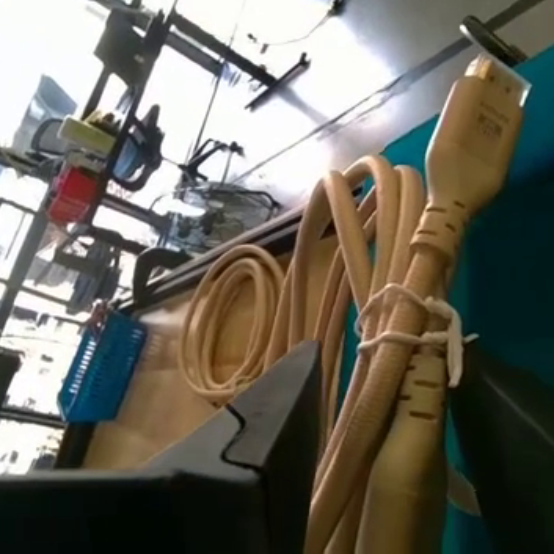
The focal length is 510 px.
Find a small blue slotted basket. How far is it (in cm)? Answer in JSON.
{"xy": [94, 383], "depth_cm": 65.1}
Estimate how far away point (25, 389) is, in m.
3.254
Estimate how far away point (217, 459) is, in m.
0.059
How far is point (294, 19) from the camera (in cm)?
332.4
